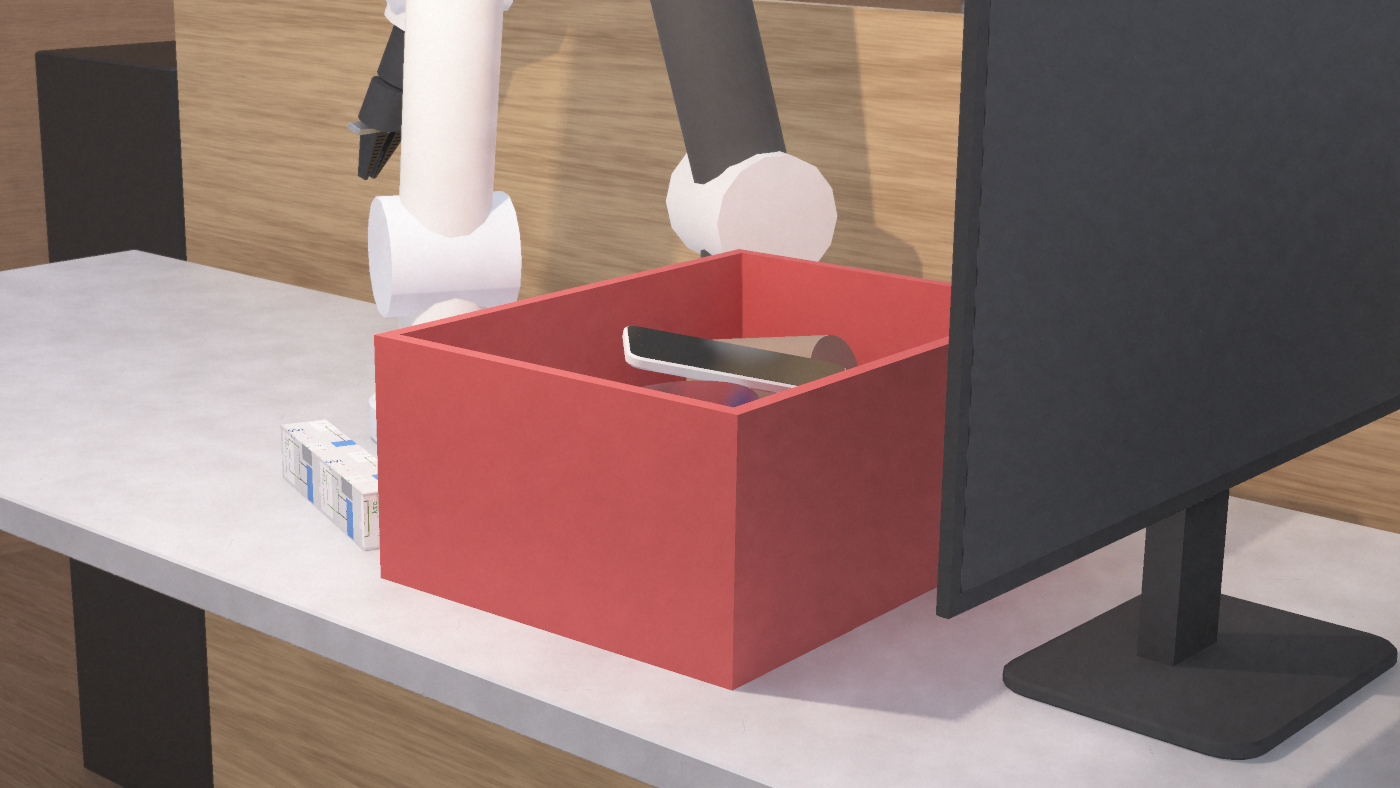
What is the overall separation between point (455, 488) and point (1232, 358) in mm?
495

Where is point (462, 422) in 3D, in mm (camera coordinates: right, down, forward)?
(-152, 18, 1319)

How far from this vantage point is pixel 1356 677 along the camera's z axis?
122.9 centimetres

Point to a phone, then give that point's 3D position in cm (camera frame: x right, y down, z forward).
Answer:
(720, 361), at (1.4, -2.2, 139.8)

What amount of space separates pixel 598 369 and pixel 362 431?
1.006 feet

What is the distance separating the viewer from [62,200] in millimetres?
2926

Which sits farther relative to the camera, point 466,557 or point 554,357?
point 554,357

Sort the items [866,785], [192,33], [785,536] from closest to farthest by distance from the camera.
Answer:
[866,785], [785,536], [192,33]

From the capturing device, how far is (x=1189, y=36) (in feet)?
3.589

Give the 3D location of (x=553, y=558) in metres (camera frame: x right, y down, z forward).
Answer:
(-0.092, 0.103, 1.292)

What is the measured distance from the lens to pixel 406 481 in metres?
1.363

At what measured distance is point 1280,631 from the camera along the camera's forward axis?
4.263 feet

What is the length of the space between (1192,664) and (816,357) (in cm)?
37.0

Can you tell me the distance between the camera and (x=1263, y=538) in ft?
4.941

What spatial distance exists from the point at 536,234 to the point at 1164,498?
1.108 meters

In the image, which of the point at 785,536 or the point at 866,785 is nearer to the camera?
the point at 866,785

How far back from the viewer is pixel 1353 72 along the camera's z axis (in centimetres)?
125.8

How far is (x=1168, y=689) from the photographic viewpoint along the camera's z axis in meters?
1.207
